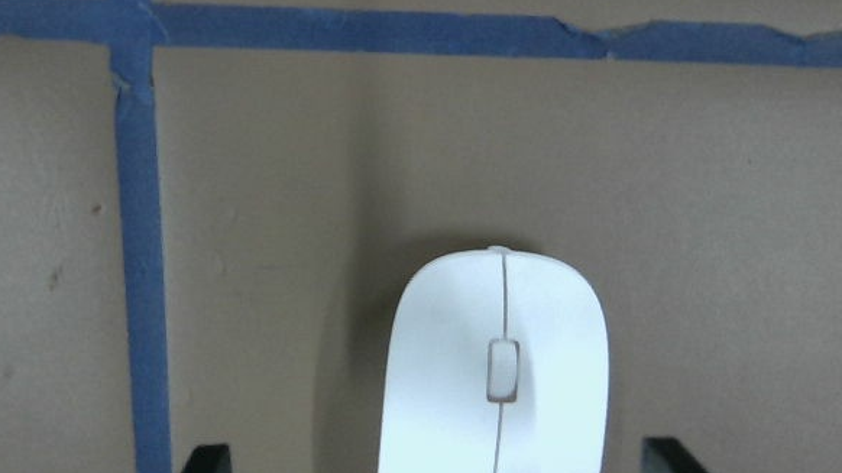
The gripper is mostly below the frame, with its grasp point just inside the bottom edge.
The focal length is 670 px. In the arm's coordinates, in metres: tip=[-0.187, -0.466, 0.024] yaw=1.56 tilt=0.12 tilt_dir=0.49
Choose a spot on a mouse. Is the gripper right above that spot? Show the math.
Mouse: at (499, 366)
Going straight down, the gripper lands at: (430, 450)
Gap right in the picture: about 0.017 m
Gap up in the picture: about 0.020 m
Picture right, in the arm's axes = (cos(yaw), sin(yaw)) = (cos(1.56), sin(1.56)) = (0.011, 1.000)
Picture up, in the arm's axes = (-sin(yaw), cos(yaw)) = (-1.000, 0.011)
Move = gap right * picture right + gap up * picture up = 0.017 * (0.011, 1.000) + 0.020 * (-1.000, 0.011) = (-0.020, 0.017) m
New position = tip + move = (-0.187, -0.466) + (-0.020, 0.017) = (-0.207, -0.449) m
Distance to move = sqrt((-0.020)^2 + 0.017^2) = 0.026 m
Lined up (within 0.02 m)? 0.026 >= 0.02, so no
